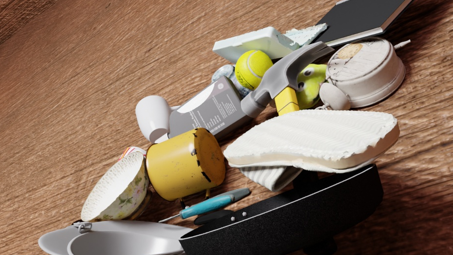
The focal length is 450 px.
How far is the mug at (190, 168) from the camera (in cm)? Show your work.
Edge pixels: (149, 180), (223, 153)
Actual size across the view ≈ 12.6 cm
Size in pixels = √((223 − 149)² + (180 − 153)²) = 79 px
Depth = focal length × actual size ÷ size in pixels = 450 × 12.6 ÷ 79 = 71.8 cm
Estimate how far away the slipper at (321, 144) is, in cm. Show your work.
Edge pixels: (229, 166), (397, 121)
Actual size across the view ≈ 19.9 cm
Size in pixels = √((397 − 229)² + (166 − 121)²) = 174 px
Depth = focal length × actual size ÷ size in pixels = 450 × 19.9 ÷ 174 = 51.5 cm
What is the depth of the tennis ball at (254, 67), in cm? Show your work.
Edge pixels: (263, 51), (240, 84)
Actual size across the view ≈ 6.8 cm
Size in pixels = √((263 − 240)² + (84 − 51)²) = 40 px
Depth = focal length × actual size ÷ size in pixels = 450 × 6.8 ÷ 40 = 76.5 cm
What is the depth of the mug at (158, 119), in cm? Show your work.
Edge pixels: (153, 95), (153, 143)
Actual size across the view ≈ 9.8 cm
Size in pixels = 143 − 95 = 48 px
Depth = focal length × actual size ÷ size in pixels = 450 × 9.8 ÷ 48 = 91.9 cm
